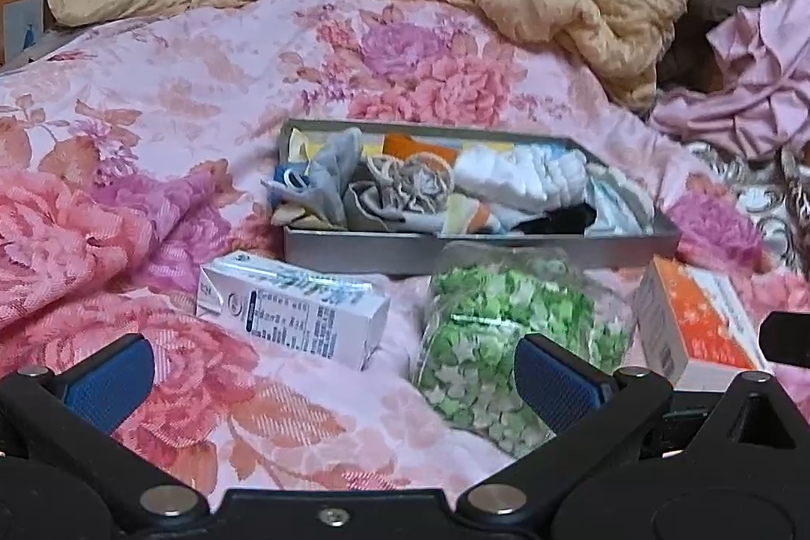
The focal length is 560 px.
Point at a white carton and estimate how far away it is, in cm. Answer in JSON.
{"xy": [295, 307], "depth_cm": 32.4}
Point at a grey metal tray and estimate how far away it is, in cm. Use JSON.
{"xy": [402, 253], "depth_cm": 40.6}
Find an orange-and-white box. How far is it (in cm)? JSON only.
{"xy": [695, 325], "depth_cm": 31.8}
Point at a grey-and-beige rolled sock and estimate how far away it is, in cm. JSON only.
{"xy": [407, 179], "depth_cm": 41.9}
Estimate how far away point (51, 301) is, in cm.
27.7
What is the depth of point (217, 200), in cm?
46.5
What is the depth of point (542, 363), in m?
0.12
